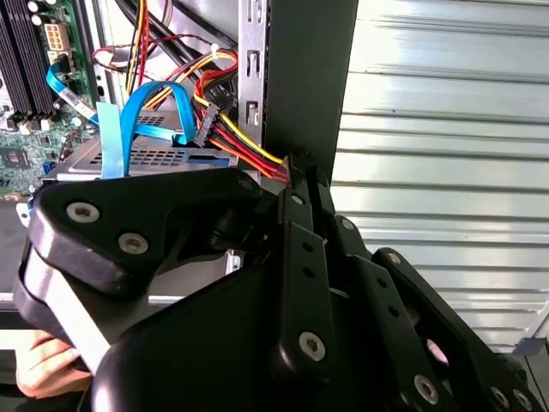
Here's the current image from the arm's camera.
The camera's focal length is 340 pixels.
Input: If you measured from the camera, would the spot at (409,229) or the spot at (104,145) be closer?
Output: In the comparison between the spot at (409,229) and the spot at (104,145), the closer to the camera is the spot at (104,145).
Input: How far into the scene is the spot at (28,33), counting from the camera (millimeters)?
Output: The depth at the spot at (28,33) is 272 millimetres.
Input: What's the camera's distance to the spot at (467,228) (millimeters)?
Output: The distance between the lens and the spot at (467,228) is 421 millimetres.
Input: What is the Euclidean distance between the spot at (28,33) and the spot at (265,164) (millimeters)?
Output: The vector from the spot at (28,33) to the spot at (265,164) has a length of 252 millimetres.
